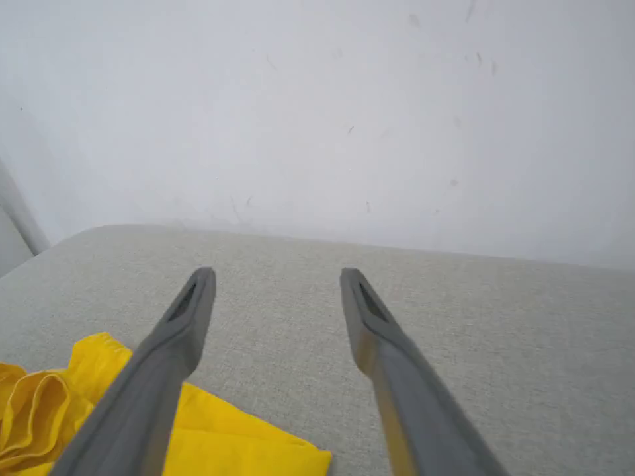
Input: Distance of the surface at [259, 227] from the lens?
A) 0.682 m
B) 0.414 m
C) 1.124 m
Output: A
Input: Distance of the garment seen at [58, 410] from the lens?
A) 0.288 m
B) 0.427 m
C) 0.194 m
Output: C
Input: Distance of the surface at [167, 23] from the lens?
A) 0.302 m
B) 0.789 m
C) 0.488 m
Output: C
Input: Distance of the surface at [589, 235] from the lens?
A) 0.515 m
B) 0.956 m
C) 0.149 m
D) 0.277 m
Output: A
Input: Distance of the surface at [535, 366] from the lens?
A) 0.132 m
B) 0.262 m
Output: B
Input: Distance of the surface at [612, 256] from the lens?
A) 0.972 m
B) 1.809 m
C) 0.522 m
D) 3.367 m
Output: C
